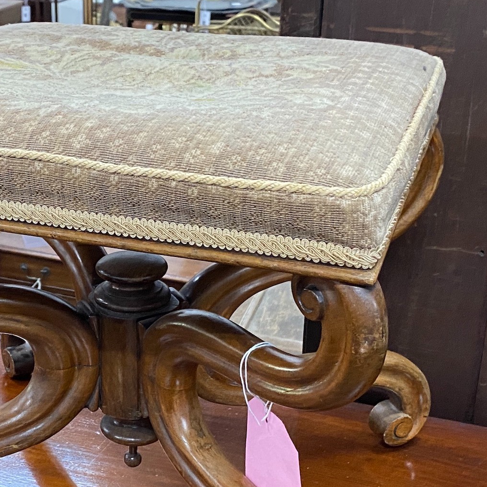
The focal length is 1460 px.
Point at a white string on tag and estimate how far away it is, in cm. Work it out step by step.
Position in the image: (248, 388)
Opposite edges: (248, 350), (258, 425)
Size in the image = sqrt((258 - 248)^2 + (425 - 350)^2) = 76 px
Actual size: about 5.4 cm
Depth = focal length * actual size / size in the image = 1460 * 5.4 / 76 = 103.7 cm
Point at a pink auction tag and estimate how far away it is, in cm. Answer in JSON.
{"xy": [271, 454], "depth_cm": 104.9}
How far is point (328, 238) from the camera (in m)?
0.885
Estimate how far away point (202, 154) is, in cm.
90.9
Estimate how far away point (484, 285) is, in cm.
133.5
